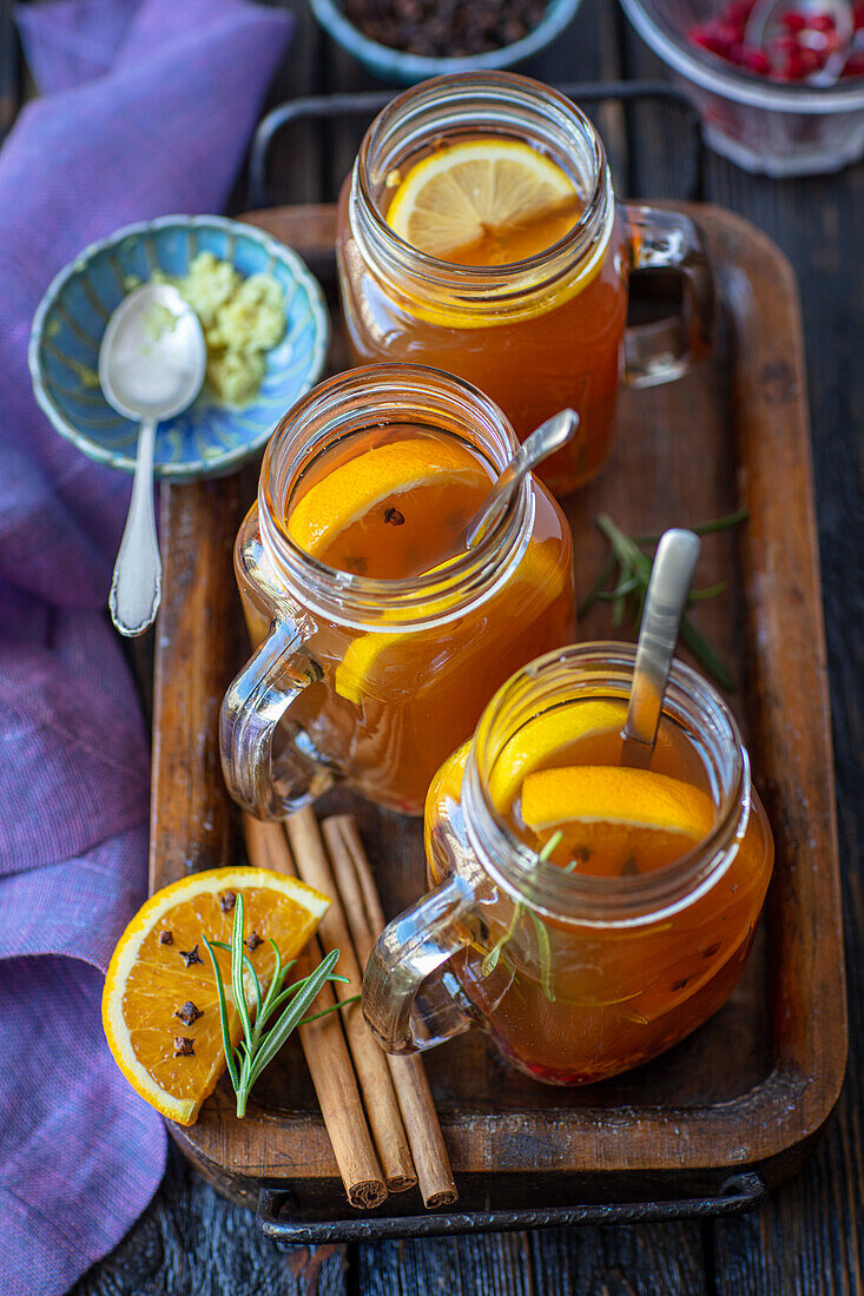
The ceramic bowl with blue pattern located at 203,418 width? A rough figure will do. Answer in a sentence.
It's about 0.10m across.
Before I do anything, I need to know how wide the wooden serving tray is. A rough figure will do. Tell me briefly.
Somewhere near 0.19m.
Between the orange slice located at 185,983 and the cinnamon stick located at 324,1047, how far is it? A rough figure will do. Tell me briefly.
About 0.04m apart.
